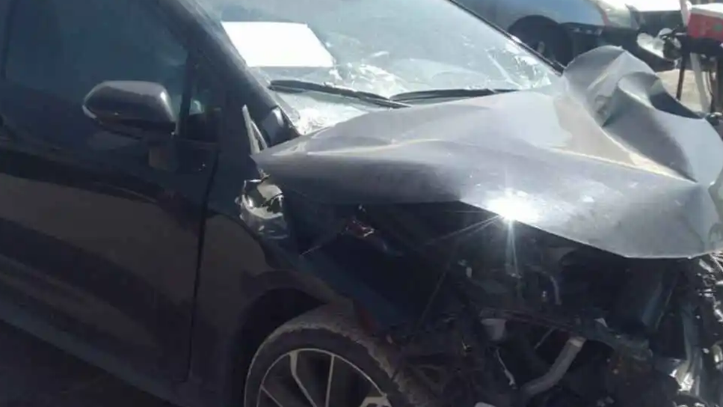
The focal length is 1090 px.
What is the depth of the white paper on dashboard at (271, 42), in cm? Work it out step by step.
Edges: (222, 23), (333, 65)
Physical span ≈ 40.4 cm
Span in the image = √((333 − 222)² + (65 − 23)²) = 119 px
Depth = focal length × physical span ÷ span in the image = 1090 × 40.4 ÷ 119 = 370.1 cm
